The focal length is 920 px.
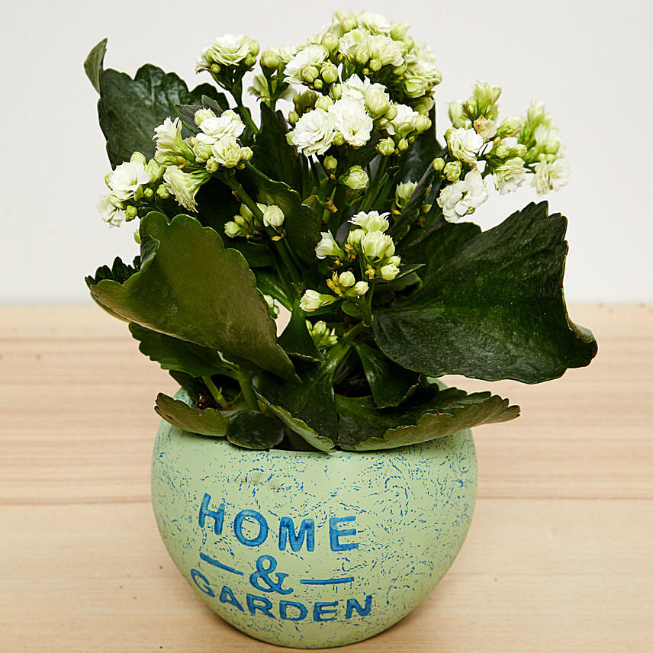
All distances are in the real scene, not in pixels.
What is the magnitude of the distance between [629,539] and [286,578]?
0.32 m

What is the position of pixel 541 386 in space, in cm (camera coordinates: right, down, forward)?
(22, 6, 94)

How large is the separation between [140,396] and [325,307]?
0.43 meters

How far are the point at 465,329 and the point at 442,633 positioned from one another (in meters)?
0.22

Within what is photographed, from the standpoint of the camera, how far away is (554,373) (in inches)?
17.7

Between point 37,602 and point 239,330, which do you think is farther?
point 37,602

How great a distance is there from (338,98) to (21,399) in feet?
1.80

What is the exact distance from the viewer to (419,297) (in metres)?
0.51

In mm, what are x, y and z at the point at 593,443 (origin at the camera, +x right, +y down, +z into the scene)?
(237, 104, 819)

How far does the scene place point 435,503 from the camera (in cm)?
51

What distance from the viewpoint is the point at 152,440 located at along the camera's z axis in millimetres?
802

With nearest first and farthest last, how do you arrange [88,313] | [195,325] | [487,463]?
[195,325] → [487,463] → [88,313]

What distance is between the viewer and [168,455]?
529 mm

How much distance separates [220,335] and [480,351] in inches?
5.2

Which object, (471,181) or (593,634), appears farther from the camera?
(593,634)

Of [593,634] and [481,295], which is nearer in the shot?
[481,295]

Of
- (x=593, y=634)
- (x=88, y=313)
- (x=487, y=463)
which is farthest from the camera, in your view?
(x=88, y=313)

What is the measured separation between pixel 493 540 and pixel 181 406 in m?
0.31

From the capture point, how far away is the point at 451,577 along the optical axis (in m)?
0.65

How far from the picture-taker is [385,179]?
1.67 feet

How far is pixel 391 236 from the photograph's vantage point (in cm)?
50

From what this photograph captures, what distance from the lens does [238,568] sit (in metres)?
0.50

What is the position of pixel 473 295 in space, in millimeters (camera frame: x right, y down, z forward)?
(78, -16, 491)
